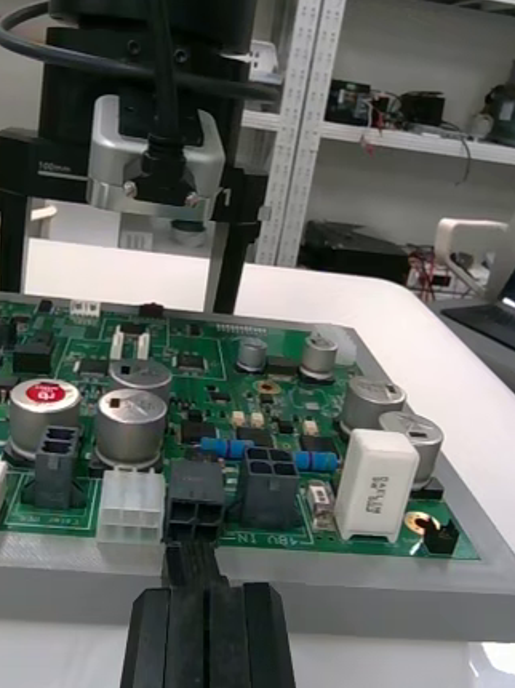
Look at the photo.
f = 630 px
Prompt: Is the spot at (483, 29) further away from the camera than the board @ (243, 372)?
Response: yes

